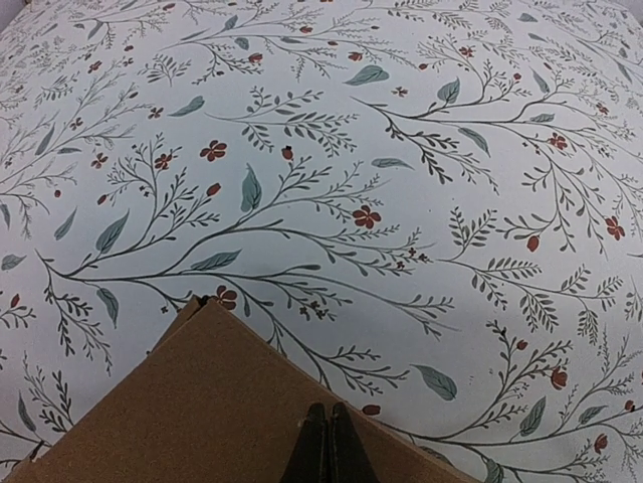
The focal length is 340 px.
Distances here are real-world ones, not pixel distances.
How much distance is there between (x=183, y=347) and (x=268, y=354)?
0.098 ft

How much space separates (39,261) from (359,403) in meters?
0.225

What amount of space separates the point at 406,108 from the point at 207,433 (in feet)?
0.705

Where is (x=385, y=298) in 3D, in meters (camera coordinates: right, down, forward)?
(0.031, 0.030, 0.169)

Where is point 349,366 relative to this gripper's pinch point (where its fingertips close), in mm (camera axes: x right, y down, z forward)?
(11, 8, 63)

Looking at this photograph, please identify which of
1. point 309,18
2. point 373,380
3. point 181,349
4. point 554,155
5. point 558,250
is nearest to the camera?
point 181,349

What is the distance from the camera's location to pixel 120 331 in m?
0.164

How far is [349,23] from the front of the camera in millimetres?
255

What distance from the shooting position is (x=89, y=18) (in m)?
0.303

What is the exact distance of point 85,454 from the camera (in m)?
0.081

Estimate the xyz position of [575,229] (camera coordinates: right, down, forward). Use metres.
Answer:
(0.162, -0.006, 0.179)

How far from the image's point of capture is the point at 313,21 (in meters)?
0.258

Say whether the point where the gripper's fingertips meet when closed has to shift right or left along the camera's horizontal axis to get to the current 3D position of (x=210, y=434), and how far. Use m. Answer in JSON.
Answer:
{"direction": "left", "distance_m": 0.036}

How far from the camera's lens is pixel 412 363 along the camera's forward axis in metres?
0.156

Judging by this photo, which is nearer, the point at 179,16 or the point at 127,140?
the point at 127,140

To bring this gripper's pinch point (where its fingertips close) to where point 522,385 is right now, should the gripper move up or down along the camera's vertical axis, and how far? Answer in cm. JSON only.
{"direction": "down", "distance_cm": 2.4}

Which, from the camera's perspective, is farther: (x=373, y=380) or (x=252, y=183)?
(x=252, y=183)

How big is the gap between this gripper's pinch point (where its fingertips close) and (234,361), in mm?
36

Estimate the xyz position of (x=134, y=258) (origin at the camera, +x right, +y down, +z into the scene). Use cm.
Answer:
(-11.1, 1.1, 18.0)

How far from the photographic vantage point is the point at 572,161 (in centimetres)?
19.9

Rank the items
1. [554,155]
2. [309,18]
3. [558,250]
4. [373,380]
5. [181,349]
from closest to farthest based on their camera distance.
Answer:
[181,349], [373,380], [558,250], [554,155], [309,18]

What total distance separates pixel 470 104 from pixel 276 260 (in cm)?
17.3

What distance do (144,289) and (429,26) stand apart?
303 mm

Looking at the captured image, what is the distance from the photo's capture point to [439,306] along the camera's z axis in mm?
166

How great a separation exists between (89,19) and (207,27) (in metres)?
0.210

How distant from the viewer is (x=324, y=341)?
0.162 meters

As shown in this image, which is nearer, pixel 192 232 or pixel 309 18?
pixel 192 232
